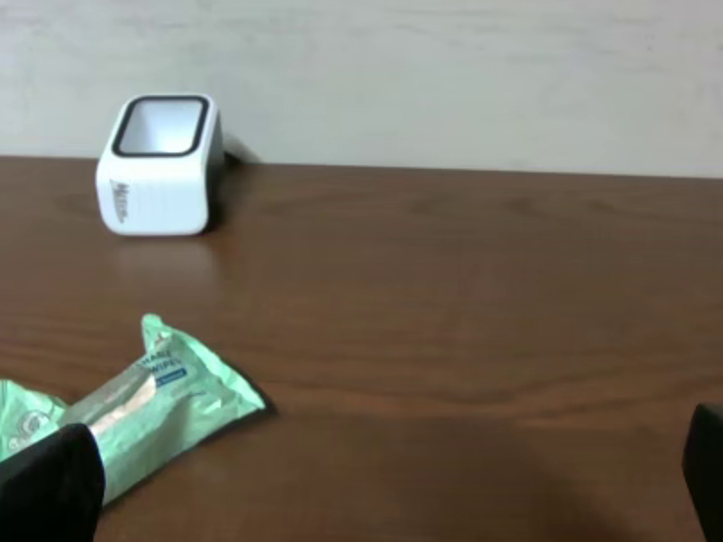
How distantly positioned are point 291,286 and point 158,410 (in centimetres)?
16.4

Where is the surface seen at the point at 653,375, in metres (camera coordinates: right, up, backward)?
(0.173, -0.062, -0.339)

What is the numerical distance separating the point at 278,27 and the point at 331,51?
52 millimetres

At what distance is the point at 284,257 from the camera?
0.456m

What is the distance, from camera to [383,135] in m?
0.588

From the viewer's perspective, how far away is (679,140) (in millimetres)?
565

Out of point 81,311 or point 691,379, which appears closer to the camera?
point 691,379

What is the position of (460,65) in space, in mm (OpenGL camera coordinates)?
(94, 195, -543)

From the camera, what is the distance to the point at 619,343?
0.363 m

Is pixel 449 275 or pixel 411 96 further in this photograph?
pixel 411 96

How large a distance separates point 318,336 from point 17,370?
18.0 cm

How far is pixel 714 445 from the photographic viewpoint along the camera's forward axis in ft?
0.281

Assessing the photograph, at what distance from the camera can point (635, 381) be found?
33.5cm

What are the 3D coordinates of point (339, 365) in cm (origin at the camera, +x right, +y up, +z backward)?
(-1.3, -5.6, -35.1)

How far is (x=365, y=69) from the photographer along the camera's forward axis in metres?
0.553

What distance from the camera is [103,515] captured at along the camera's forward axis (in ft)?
0.882

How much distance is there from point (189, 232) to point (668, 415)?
367 mm

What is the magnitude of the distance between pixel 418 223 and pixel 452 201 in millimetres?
54

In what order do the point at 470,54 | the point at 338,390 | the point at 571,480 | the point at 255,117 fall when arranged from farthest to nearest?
the point at 255,117 > the point at 470,54 > the point at 338,390 > the point at 571,480

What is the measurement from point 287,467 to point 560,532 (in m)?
0.130

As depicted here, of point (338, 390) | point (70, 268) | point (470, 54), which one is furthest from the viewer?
point (470, 54)

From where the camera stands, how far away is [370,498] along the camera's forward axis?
27.5 cm

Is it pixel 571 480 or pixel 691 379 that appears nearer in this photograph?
pixel 571 480
